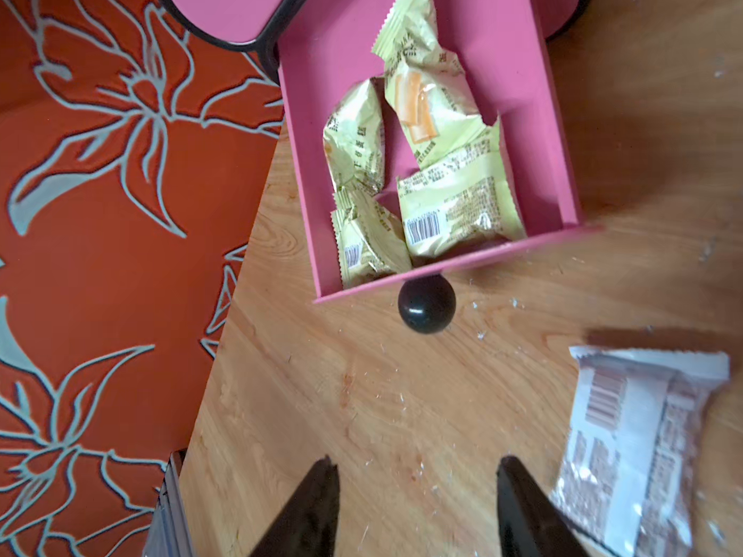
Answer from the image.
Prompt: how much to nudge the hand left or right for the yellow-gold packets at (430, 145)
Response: Right by 0.006m

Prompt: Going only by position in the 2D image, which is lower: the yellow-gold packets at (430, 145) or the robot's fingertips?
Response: The robot's fingertips

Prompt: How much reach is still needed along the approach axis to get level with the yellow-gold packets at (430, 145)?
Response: About 0.126m

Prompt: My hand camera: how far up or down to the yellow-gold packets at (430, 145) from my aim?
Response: Up by 0.062m

